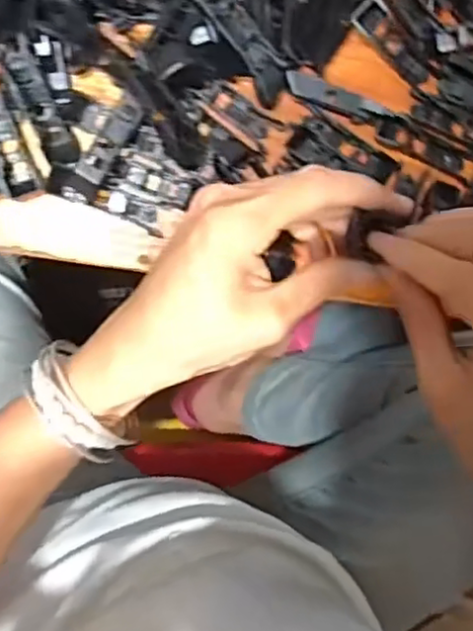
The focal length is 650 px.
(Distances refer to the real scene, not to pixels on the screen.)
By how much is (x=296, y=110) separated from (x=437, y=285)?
175 millimetres

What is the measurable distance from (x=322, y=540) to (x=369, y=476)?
61mm

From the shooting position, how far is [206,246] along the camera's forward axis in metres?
0.248

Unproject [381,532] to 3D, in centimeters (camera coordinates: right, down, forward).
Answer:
(9.2, 13.5, 41.6)

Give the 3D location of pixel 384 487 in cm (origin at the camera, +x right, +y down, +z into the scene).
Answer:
(9.4, 10.7, 41.3)

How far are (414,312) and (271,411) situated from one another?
32.0cm

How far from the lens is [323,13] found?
14.01 inches

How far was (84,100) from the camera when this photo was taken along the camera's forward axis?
14.45 inches

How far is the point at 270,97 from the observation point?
364mm

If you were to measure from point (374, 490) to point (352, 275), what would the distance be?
194 mm

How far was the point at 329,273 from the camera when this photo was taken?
0.275 metres

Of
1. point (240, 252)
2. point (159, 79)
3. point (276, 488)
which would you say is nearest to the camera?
point (240, 252)

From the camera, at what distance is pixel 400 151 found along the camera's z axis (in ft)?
1.250

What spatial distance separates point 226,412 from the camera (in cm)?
61.7

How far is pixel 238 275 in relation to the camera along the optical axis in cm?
25.2

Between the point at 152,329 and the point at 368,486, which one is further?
the point at 368,486

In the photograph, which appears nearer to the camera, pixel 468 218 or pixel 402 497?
pixel 468 218

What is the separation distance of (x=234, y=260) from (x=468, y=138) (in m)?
0.216

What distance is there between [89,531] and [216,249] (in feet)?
0.755

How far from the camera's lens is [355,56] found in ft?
1.241

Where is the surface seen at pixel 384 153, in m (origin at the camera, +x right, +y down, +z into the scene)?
(0.089, -0.098, 0.382)

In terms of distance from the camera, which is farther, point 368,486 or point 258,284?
point 368,486

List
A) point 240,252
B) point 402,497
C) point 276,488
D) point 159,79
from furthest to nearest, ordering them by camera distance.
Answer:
point 276,488 → point 402,497 → point 159,79 → point 240,252
